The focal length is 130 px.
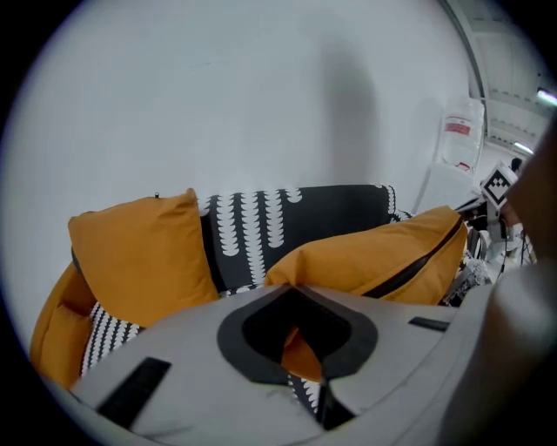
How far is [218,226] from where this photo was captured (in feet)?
1.060

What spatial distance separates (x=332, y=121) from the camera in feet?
1.066

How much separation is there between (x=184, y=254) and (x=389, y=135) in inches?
29.41

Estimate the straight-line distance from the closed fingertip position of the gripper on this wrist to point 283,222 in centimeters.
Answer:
26.3

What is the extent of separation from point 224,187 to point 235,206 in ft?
0.230

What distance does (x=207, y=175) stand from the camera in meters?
0.316

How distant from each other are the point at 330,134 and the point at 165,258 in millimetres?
508

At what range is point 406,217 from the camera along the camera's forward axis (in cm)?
45.1

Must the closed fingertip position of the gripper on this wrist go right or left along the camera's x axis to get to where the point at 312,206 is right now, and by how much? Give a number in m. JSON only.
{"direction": "right", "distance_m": 0.071}

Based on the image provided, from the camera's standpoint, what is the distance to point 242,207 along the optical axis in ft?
1.099

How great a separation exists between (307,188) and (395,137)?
0.463 metres

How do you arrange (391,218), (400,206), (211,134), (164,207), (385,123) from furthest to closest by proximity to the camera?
(400,206) > (391,218) > (385,123) > (211,134) > (164,207)

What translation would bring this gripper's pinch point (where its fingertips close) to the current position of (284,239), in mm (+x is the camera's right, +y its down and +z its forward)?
(-12, 10, 272)

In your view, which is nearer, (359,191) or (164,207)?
(164,207)

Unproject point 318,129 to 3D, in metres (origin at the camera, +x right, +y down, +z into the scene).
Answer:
(0.093, -0.257, 0.330)

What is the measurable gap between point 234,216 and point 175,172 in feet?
0.687

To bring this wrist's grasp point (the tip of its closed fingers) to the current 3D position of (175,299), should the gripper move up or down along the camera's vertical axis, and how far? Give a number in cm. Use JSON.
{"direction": "down", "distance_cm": 11.5}

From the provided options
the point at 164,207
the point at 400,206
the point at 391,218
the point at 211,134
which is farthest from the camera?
the point at 400,206

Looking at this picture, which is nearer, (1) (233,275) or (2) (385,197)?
(1) (233,275)

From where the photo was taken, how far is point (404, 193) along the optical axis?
594 millimetres

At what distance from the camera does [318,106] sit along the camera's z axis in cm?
29.4

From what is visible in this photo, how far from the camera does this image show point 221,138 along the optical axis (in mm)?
281

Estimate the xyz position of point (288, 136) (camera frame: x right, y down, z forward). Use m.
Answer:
(0.008, -0.224, 0.322)

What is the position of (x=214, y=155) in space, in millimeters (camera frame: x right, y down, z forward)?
(-185, -164, 297)

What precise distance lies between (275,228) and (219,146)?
266mm

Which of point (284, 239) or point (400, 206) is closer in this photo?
point (284, 239)

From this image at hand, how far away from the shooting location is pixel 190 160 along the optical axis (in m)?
0.282
